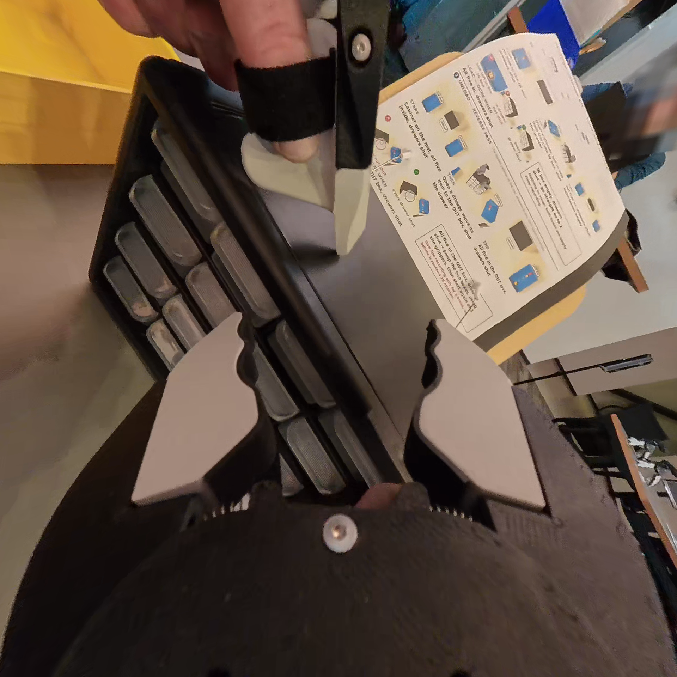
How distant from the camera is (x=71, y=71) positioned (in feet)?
1.03

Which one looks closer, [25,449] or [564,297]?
[25,449]

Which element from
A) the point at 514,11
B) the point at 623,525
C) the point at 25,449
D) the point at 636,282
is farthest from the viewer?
the point at 636,282

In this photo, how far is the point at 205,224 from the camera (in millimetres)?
167

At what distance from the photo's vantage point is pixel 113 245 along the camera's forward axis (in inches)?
8.56

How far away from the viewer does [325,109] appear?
10.8cm

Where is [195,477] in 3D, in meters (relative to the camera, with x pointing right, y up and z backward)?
(-0.031, -0.030, -0.061)

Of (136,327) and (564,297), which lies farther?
(564,297)

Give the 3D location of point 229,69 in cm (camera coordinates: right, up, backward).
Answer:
(-4.7, 11.5, -12.2)

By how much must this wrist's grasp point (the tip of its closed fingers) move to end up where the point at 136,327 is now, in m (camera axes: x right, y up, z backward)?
(-0.183, 0.000, -0.114)

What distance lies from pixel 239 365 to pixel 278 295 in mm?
57

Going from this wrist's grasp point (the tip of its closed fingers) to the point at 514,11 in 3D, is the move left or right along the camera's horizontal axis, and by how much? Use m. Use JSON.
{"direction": "right", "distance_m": 0.646}

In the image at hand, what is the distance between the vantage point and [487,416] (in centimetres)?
7.6

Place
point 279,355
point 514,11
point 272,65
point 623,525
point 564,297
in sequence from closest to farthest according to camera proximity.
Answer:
point 623,525 → point 272,65 → point 279,355 → point 564,297 → point 514,11

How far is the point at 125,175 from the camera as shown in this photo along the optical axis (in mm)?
167

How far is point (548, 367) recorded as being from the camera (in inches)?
178.96

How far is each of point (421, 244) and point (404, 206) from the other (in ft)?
0.15

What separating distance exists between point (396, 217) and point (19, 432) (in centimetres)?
37.3

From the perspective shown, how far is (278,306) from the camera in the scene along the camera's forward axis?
0.14 m

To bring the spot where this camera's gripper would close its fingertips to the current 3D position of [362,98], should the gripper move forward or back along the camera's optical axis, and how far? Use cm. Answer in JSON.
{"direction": "back", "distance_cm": 4.6}

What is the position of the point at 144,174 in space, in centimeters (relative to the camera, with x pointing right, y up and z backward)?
(-11.6, 9.8, -17.0)

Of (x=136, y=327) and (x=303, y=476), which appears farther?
(x=136, y=327)

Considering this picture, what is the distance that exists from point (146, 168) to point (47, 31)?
0.35 m

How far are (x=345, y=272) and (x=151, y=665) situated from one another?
0.16m

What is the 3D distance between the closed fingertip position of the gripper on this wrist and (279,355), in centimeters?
5.6

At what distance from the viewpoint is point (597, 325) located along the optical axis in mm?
3682

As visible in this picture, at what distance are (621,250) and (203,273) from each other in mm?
1620
